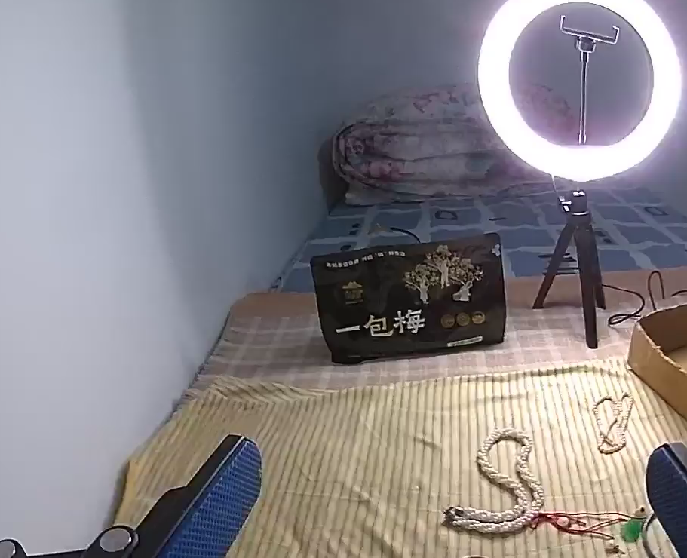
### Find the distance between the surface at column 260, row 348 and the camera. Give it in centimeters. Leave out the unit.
66.6

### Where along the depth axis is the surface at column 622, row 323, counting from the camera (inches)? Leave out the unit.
22.5

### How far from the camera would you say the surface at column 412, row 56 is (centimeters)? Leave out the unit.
158.4

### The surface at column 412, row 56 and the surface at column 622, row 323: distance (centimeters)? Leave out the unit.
135.8

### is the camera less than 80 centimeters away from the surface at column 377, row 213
no

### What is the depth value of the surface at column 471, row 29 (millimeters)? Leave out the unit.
1499

